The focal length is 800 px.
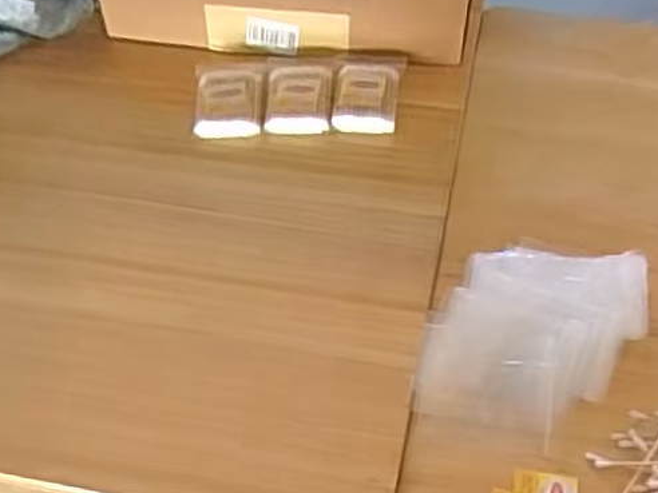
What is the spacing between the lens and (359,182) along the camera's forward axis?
0.708 metres

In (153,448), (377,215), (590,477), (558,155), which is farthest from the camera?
(558,155)

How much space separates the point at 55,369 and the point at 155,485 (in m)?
0.118

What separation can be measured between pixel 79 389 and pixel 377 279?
25.0cm

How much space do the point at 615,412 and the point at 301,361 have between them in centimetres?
23.8

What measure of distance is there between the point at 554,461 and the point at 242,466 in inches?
8.95

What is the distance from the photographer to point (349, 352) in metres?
0.636

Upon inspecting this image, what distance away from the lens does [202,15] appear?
2.598 feet

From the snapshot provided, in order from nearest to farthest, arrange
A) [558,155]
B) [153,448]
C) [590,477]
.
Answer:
[590,477]
[153,448]
[558,155]

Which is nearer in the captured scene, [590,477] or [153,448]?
[590,477]

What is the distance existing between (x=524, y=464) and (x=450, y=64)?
39.7 centimetres

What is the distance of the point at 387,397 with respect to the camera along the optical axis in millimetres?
616

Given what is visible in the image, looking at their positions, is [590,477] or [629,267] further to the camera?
[629,267]

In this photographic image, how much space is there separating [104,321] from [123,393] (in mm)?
60

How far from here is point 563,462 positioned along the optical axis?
0.544 m

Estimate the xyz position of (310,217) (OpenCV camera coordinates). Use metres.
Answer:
(-0.015, -0.023, 0.692)

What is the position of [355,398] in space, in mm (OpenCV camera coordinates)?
(21, 120, 618)

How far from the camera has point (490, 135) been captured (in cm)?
75.3

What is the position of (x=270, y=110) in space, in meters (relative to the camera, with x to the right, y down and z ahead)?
(-0.052, -0.120, 0.738)

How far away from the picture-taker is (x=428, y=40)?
0.756 metres

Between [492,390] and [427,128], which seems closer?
[492,390]

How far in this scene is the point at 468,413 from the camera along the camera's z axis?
1.854ft

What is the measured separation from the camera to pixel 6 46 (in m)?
0.797
